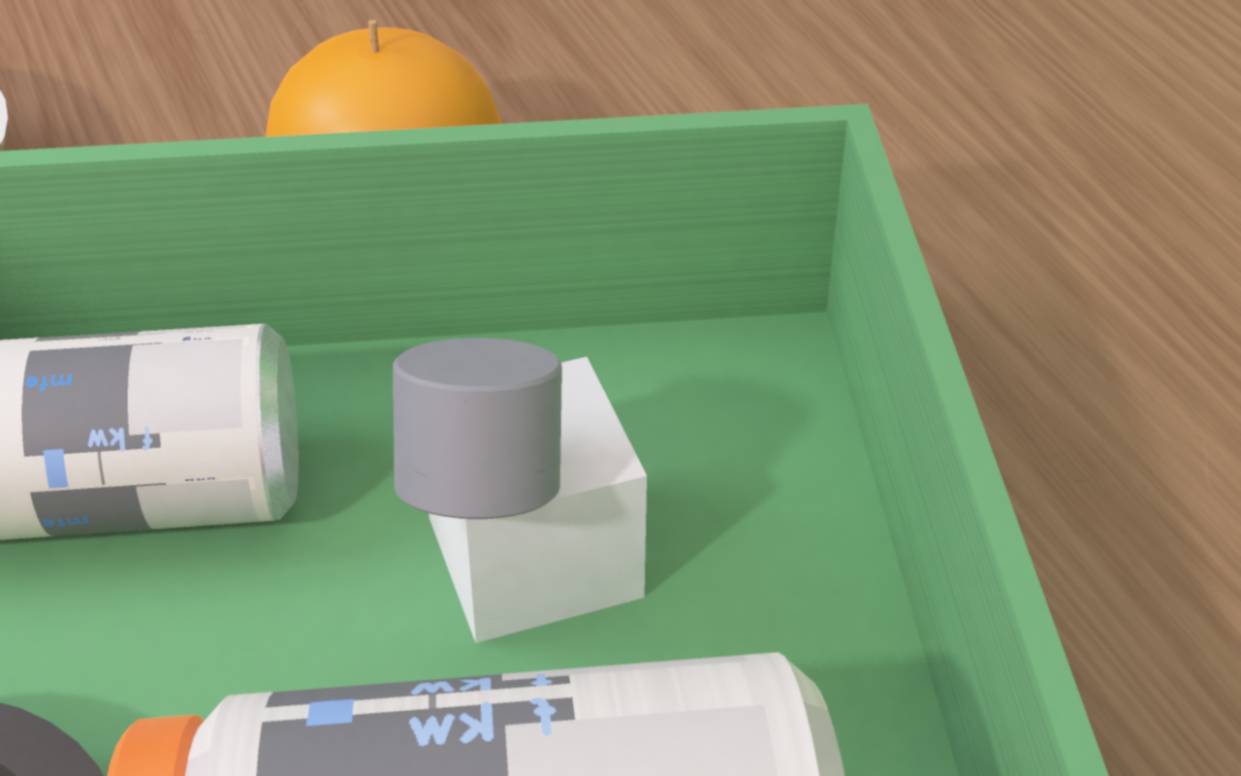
The cylinder @ (x=477, y=427) and pixel (x=1238, y=165) sit about 342 mm from each other.
Between pixel (x=179, y=422) and pixel (x=1204, y=49), the nearer to the camera turns out to be pixel (x=179, y=422).
distance from pixel (x=279, y=684) to pixel (x=722, y=335) is roughly 178 mm
The cylinder @ (x=477, y=427) lies at roughly 397 mm from the camera.
Of pixel (x=1238, y=165) and pixel (x=779, y=604), the one farther from the camera is pixel (x=1238, y=165).
Given pixel (x=722, y=335) and pixel (x=124, y=719), the farther one from the lens is pixel (x=722, y=335).
